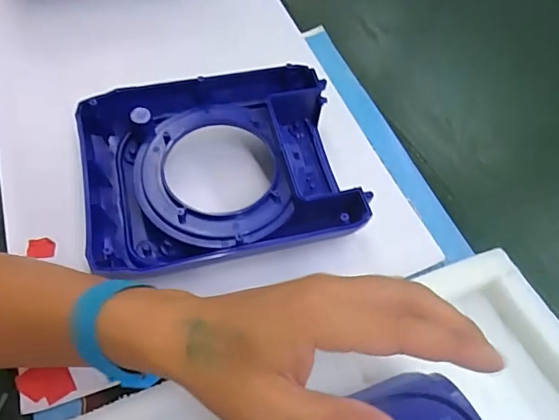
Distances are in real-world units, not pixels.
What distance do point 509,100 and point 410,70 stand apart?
29.6cm

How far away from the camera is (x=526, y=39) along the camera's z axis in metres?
1.150

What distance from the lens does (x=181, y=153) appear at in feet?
1.418

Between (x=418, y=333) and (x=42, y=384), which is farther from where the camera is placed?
(x=42, y=384)

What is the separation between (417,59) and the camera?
4.378ft

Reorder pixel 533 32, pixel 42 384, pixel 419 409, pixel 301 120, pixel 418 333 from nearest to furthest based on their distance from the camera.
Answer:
pixel 418 333 → pixel 419 409 → pixel 42 384 → pixel 301 120 → pixel 533 32

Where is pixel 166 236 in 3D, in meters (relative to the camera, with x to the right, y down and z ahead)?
(-0.091, 0.021, 0.369)

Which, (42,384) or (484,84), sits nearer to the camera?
(42,384)

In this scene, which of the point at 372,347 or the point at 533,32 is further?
the point at 533,32

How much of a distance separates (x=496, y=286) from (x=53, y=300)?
315 mm

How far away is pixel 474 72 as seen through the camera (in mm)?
1241

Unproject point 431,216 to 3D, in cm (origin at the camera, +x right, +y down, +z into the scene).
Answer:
(14.0, 0.6, 42.2)

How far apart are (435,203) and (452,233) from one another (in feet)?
0.103

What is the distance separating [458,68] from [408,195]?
3.144ft

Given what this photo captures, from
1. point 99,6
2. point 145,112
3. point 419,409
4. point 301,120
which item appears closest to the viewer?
point 419,409

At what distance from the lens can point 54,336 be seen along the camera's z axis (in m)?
0.288

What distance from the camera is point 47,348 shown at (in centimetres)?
29.0

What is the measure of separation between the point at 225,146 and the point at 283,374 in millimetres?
289

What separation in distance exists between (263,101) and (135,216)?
16.3cm

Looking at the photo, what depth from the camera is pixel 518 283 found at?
1.136ft

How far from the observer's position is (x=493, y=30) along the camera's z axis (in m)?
1.168

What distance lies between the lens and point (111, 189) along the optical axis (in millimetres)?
414

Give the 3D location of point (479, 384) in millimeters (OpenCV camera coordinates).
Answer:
(153, 134, 349)
